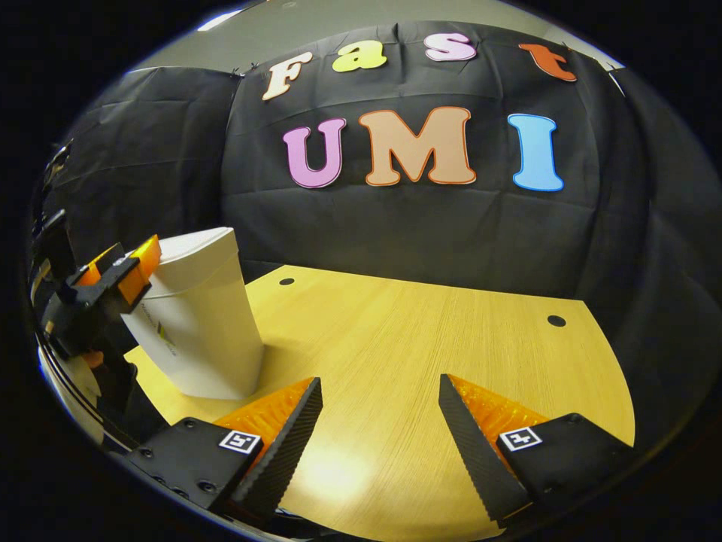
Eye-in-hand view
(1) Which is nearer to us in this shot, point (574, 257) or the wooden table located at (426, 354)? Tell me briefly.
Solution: The wooden table located at (426, 354) is the nearer one.
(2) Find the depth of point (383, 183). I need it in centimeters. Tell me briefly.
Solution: Looks like 73.8cm.
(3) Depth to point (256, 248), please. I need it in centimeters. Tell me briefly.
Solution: It's roughly 106.9cm from the lens.
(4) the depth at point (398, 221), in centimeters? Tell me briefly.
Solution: Approximately 75.7cm.
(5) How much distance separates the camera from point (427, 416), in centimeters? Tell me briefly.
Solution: Looks like 29.1cm.
